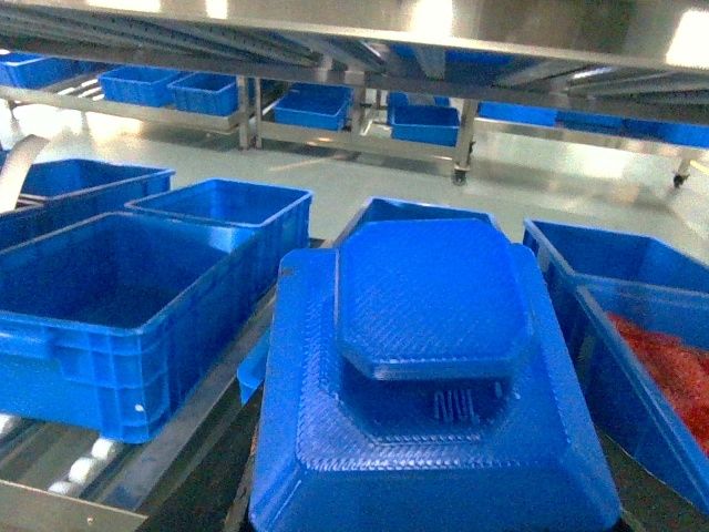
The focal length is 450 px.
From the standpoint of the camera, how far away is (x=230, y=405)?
62.5cm

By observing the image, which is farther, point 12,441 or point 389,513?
point 12,441

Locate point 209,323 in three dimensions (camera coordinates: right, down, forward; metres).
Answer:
(-0.235, 0.072, 0.675)

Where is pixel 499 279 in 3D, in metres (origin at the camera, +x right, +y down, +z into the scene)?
(0.020, 0.001, 0.068)

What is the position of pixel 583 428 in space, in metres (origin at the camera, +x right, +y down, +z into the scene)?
(0.030, 0.021, 0.060)

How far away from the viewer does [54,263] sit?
755 mm

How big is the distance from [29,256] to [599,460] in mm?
855

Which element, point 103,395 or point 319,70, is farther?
point 319,70

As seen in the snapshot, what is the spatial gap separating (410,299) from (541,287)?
21mm

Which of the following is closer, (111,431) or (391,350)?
(391,350)

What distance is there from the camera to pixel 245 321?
2.820 ft

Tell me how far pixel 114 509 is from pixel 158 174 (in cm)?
103.6

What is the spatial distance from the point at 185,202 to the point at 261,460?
4.010ft

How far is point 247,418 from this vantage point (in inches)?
2.74

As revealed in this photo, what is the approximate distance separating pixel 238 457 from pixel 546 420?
0.145ft

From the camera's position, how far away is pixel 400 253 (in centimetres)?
7.1

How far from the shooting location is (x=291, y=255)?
2.94 inches

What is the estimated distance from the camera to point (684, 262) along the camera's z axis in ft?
3.337

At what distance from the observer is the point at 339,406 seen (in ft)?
0.198

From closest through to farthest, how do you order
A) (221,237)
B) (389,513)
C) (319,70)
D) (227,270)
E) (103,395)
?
(389,513) → (103,395) → (227,270) → (221,237) → (319,70)

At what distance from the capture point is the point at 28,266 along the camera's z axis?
27.54 inches

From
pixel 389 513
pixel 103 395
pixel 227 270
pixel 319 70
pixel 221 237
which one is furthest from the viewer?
pixel 319 70

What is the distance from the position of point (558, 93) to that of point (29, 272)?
3.607 ft
